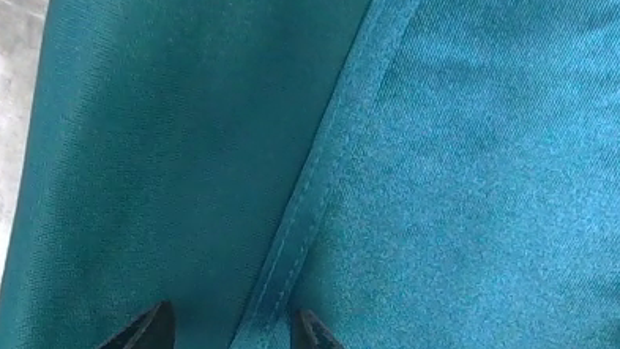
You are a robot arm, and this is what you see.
- the cloth at pixel (x=437, y=109) left or right of hand: right
